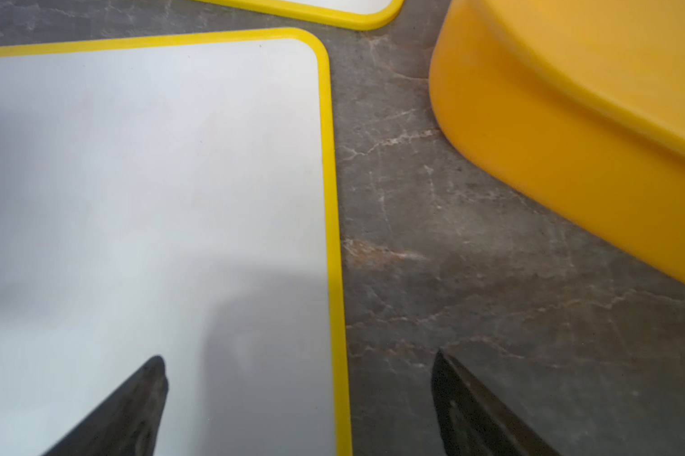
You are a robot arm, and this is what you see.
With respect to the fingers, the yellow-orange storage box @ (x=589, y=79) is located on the right.
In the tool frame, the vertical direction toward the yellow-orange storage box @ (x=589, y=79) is up.
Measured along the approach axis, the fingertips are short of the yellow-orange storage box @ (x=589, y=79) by 0.7 cm.
